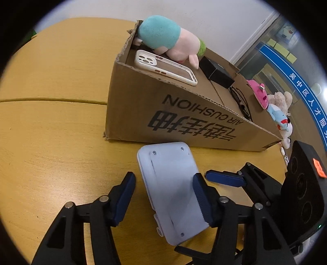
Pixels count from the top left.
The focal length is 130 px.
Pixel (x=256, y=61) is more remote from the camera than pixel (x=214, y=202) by 24.9 inches.
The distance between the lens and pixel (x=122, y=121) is 4.2 inches.
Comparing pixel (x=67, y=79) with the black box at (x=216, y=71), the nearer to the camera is pixel (x=67, y=79).
